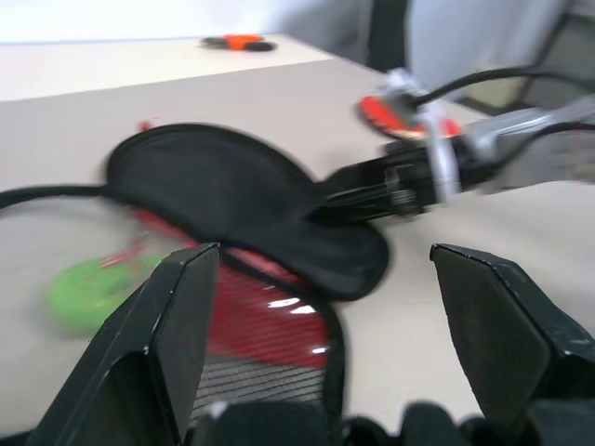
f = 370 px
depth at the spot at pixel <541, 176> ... 27.9 cm
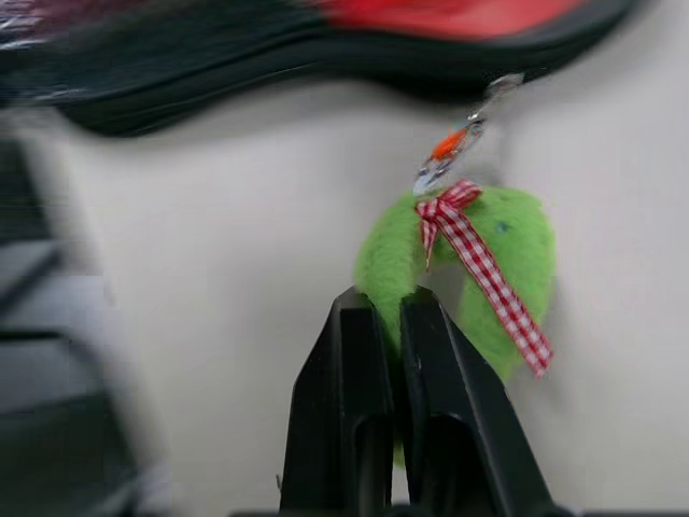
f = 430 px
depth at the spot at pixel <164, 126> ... 13.4 cm
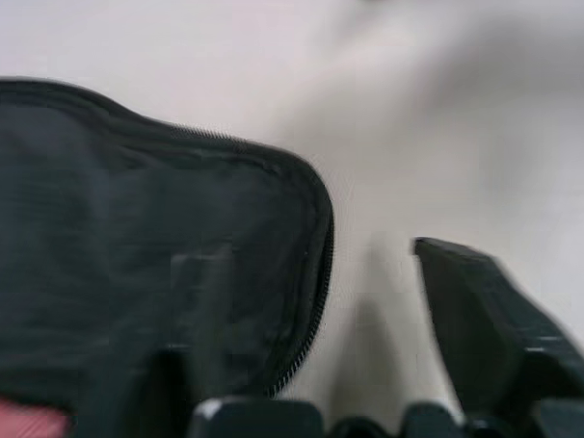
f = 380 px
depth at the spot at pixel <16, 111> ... 19.0 cm
